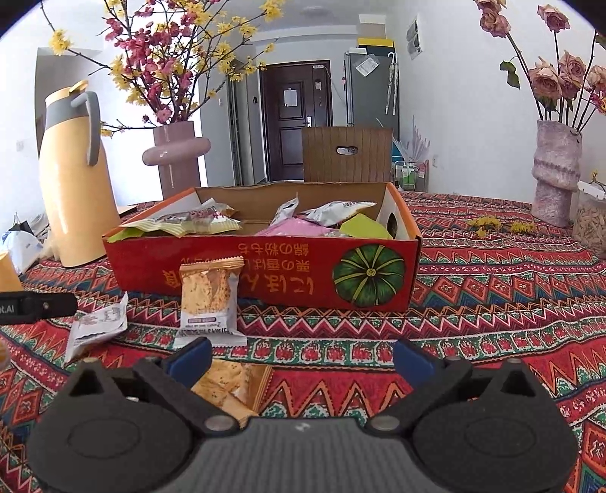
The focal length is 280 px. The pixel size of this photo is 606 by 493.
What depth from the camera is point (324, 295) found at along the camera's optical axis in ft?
0.783

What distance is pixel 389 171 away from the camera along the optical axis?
3.568 ft

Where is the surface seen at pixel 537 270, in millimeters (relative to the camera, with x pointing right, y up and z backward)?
(307, 4, -276)

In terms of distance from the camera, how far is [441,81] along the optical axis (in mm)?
1293

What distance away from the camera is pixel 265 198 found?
17.04 inches

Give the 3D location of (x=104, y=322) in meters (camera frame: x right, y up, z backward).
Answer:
(-0.190, -0.046, -0.218)

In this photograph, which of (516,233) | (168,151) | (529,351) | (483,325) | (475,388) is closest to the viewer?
(475,388)

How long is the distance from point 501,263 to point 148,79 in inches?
24.53

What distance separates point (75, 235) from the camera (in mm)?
344

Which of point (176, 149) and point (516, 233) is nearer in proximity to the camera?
point (516, 233)

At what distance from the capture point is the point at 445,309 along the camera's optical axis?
9.22 inches

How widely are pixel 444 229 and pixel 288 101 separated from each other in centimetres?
457.1

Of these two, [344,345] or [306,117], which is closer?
[344,345]

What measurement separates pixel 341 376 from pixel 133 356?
16.9 centimetres

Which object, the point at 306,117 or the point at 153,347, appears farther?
the point at 306,117

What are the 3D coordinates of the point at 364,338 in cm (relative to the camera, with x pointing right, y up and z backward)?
(4.7, -5.0, -21.2)

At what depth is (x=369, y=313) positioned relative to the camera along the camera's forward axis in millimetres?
239

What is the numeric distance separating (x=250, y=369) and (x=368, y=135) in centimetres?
114.8

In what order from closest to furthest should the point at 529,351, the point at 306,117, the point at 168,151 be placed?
the point at 529,351 < the point at 168,151 < the point at 306,117

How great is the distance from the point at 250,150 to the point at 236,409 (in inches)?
157.08

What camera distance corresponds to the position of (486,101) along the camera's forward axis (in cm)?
86.7

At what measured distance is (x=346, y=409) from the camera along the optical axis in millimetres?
156

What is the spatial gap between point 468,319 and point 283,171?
186.94 inches
